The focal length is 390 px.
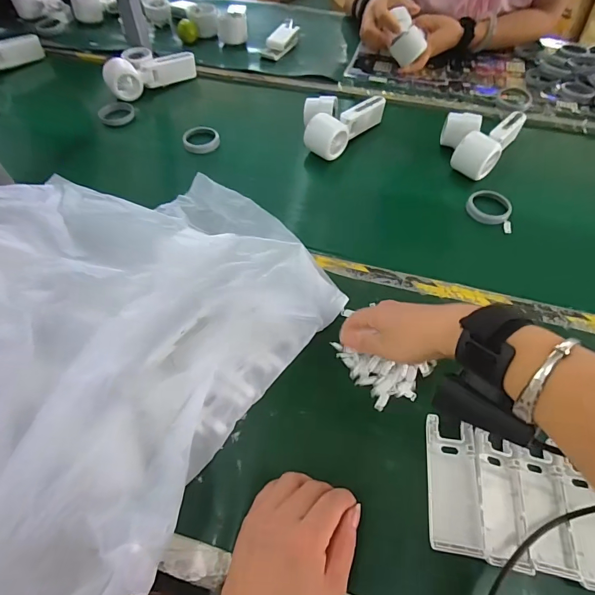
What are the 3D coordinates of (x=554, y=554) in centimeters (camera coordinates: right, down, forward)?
(20.5, 20.5, 30.9)

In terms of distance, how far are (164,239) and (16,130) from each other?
2.598 ft

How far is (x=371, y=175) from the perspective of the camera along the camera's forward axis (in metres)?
0.62

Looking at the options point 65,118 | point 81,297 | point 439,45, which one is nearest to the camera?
point 81,297

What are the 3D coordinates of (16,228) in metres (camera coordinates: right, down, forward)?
(-0.288, -0.071, 0.397)

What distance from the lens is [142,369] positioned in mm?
362

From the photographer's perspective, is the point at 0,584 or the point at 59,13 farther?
the point at 59,13

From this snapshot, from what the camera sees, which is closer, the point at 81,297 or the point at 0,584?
the point at 0,584

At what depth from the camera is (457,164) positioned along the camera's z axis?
58.3cm

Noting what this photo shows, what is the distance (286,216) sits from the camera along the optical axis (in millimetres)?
565

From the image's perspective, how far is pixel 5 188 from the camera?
1.476ft

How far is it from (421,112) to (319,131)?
0.783 feet

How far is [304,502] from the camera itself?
28.0cm

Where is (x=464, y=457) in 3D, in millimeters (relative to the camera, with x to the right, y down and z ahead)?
(145, 138, 336)

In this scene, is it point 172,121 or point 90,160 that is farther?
point 90,160

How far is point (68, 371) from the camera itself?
339 millimetres

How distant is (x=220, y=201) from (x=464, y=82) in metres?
0.57

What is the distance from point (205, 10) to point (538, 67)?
27.73 inches

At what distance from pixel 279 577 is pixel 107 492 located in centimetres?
14.4

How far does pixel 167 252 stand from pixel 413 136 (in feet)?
1.55

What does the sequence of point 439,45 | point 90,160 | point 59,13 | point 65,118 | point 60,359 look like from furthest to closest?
point 90,160, point 65,118, point 59,13, point 439,45, point 60,359

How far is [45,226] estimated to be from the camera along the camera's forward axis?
41.9 centimetres

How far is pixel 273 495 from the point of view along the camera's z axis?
0.29 meters
